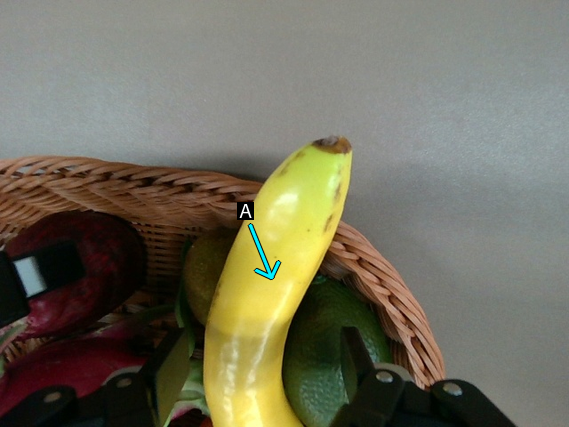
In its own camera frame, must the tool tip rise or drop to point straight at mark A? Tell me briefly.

Go up to aim at mark A.

